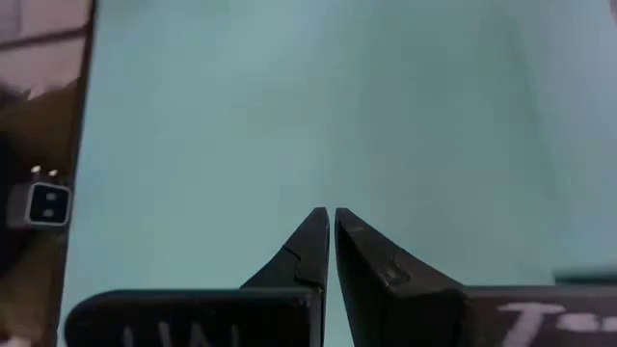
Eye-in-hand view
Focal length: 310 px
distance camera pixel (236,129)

0.359 m

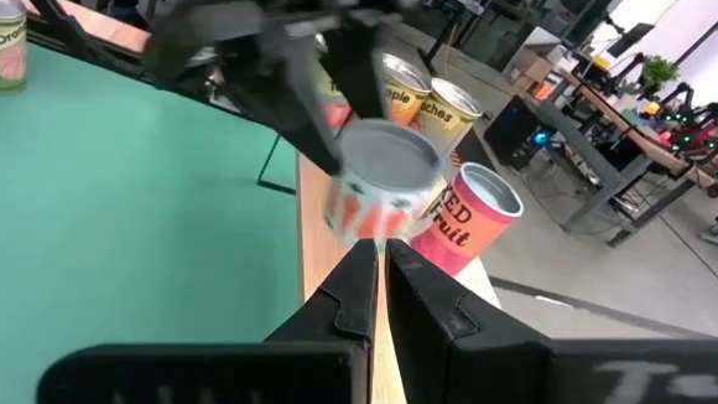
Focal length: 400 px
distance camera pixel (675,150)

2.719 m

